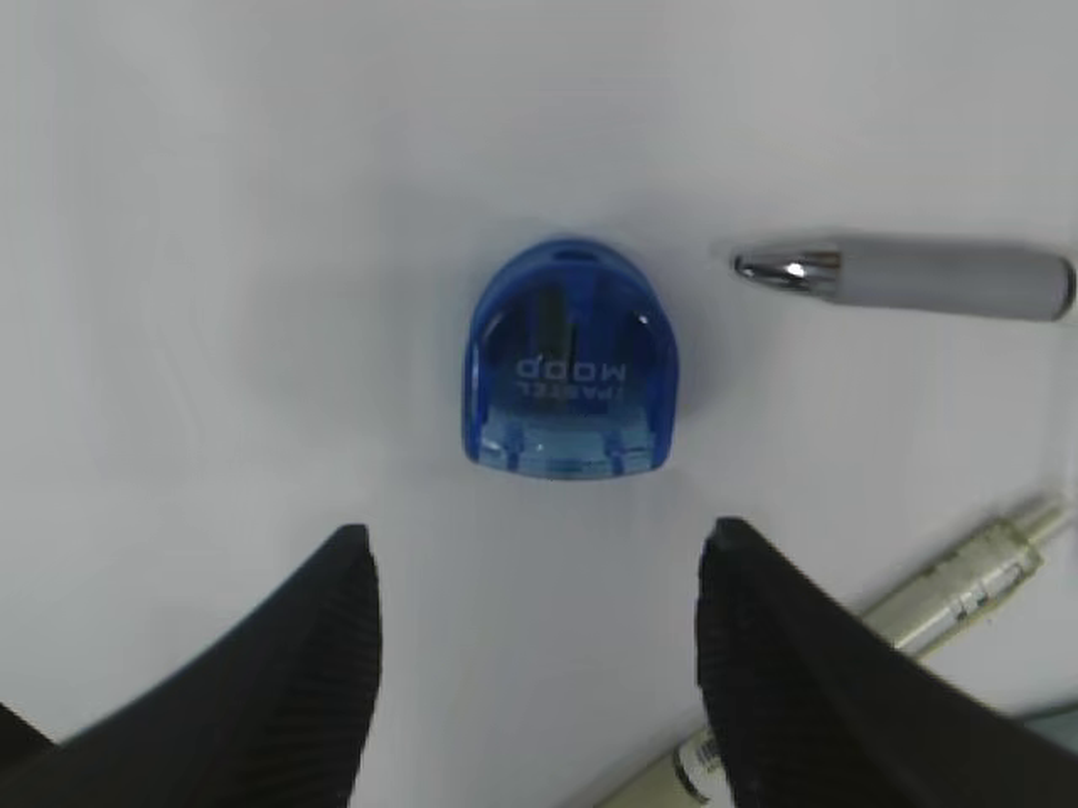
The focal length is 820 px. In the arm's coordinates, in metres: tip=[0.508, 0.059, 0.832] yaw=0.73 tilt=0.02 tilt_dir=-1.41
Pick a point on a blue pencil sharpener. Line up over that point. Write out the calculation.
Blue pencil sharpener: pixel (573, 372)
Where the gripper would land: (534, 468)
Gap right in the picture ≈ 0.006 m
Gap up in the picture ≈ 0.017 m
Picture right, in the arm's axes = (cos(yaw), sin(yaw)) = (cos(0.73), sin(0.73)) = (0.745, 0.667)
Picture up, in the arm's axes = (-sin(yaw), cos(yaw)) = (-0.667, 0.745)
Move = gap right × picture right + gap up × picture up = 0.006 × (0.745, 0.667) + 0.017 × (-0.667, 0.745) = (-0.007, 0.017) m
New position = tip + move = (0.508, 0.059) + (-0.007, 0.017) = (0.501, 0.076) m
Distance to move = √((-0.007)² + 0.017²) = 0.018 m
Lined up to begin with (within 0.02 m)? 0.018 < 0.02, so yes
